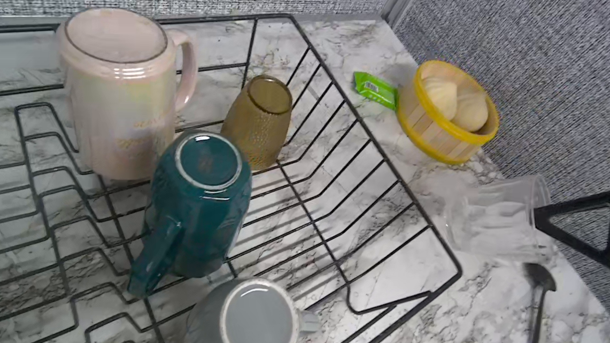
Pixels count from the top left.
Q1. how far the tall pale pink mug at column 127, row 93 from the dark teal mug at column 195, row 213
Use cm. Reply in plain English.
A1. A straight line from the tall pale pink mug at column 127, row 93 to the dark teal mug at column 195, row 213 would be 10.4cm long.

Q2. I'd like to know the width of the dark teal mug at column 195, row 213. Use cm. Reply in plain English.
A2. The estimated width of the dark teal mug at column 195, row 213 is 6.9cm.

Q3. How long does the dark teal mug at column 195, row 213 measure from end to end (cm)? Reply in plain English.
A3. Tip to tip, the dark teal mug at column 195, row 213 measures about 12.0cm.

